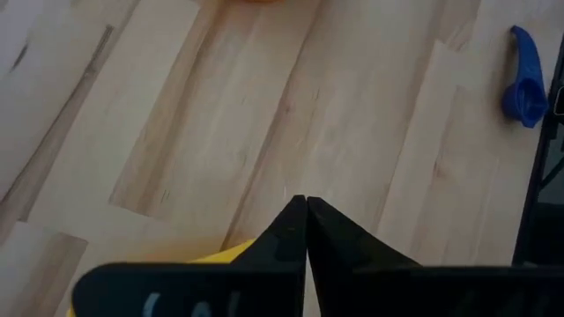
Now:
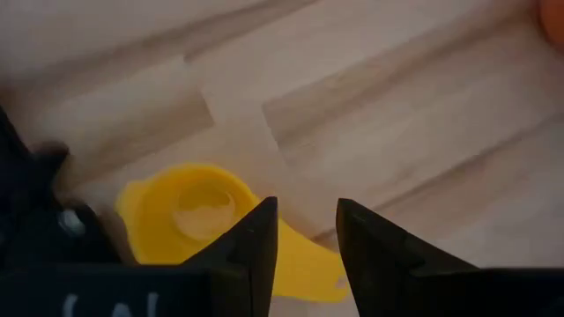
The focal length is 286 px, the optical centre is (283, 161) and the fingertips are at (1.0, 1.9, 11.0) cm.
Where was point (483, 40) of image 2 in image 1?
[216, 35]
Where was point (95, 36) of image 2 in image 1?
out of view
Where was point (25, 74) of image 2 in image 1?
out of view
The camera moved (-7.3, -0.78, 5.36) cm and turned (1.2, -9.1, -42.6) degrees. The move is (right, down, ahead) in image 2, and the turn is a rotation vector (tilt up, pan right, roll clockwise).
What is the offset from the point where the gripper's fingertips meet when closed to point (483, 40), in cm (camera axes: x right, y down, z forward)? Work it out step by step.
Match in image 1: (216, 35)
Lens distortion: small
With the camera's turn undone = (216, 35) rotated by (-1.2, 9.1, 42.6) degrees = (358, 45)
Disparity in x = 358 - 483 = -125 px
Pixels from centre = 358 - 283 = 75 px
Depth = (focal length · move right - pixels from centre · move ahead) / disparity = (286 · (-7.3) - 75 · 5.36) / (-125) = (-2087.8 - 402) / (-125) = -2489.8 / (-125) = 19.9 cm
Right of the camera ≈ 14.1 cm
Down from the camera ≈ -8.6 cm
Offset = (right, down, depth) - fingertips = (14.1, -8.6, 19.9) - (1.0, 1.9, 11.0) = (13.1, -10.5, 8.9) cm
Between the fingers? no
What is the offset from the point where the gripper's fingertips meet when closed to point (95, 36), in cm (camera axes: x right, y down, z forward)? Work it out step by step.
Match in image 1: out of view, so can't triangulate
Depth ≈ 15.9 cm
Right of the camera ≈ -10.6 cm
Down from the camera ≈ -7.0 cm
Offset = (right, down, depth) - fingertips = (-10.6, -7.0, 15.9) - (1.0, 1.9, 11.0) = (-11.6, -8.9, 4.9) cm
Between the fingers? no
